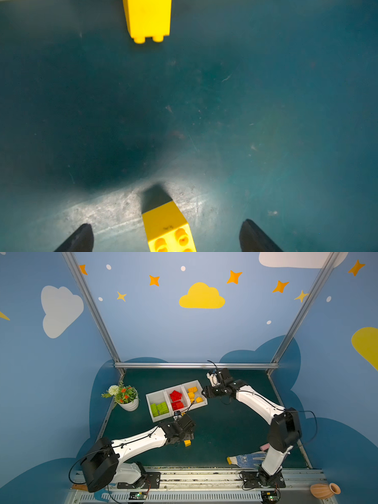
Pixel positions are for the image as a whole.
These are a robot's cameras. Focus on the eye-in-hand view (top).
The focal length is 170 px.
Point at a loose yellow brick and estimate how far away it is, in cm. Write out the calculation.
Location: (170, 236)
Opposite edges: (148, 244), (190, 231)
Size in pixels = √((190 − 148)² + (244 − 231)²) = 44 px
True size ≈ 3.3 cm
Depth = focal length × true size / size in pixels = 170 × 3.3 / 44 = 12.8 cm
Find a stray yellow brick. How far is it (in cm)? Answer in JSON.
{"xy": [147, 9], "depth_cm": 12.2}
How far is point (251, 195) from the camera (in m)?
0.184
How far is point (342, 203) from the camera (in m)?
0.220
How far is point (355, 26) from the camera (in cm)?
20.9
